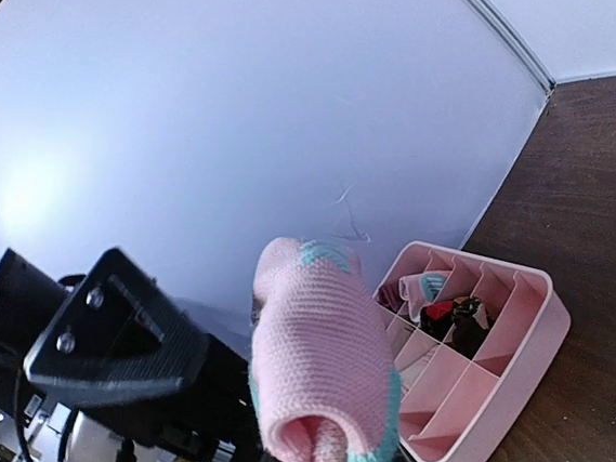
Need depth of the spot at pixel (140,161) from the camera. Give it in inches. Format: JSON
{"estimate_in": 20.8}

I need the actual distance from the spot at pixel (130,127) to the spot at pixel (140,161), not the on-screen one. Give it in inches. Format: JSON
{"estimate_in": 2.3}

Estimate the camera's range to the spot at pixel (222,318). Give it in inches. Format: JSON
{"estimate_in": 23.5}

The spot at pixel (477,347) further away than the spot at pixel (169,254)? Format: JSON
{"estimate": false}

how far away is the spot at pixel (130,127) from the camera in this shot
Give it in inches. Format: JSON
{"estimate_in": 20.3}

